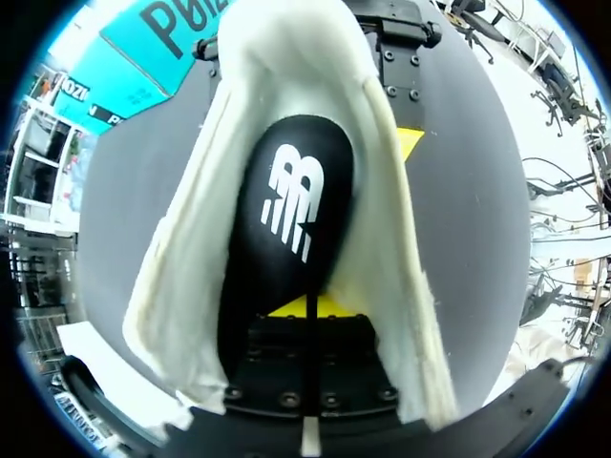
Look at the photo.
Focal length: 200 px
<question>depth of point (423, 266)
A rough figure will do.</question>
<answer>About 13 cm.</answer>
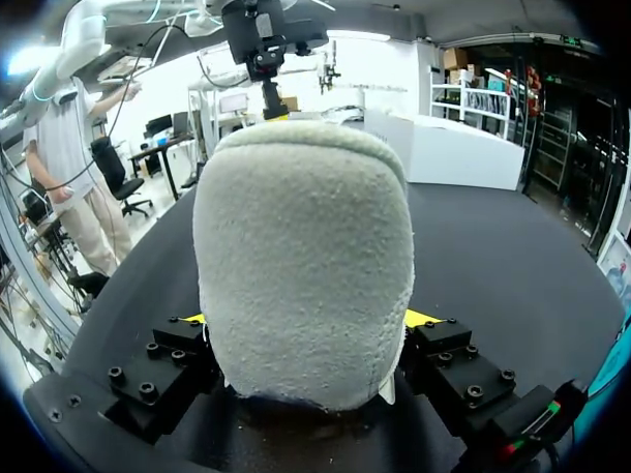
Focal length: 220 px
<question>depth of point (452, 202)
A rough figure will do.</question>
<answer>About 27 cm.</answer>
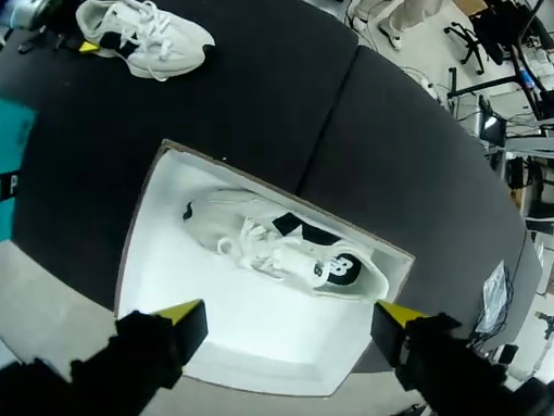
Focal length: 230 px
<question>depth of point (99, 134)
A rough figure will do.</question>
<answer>About 29 cm.</answer>
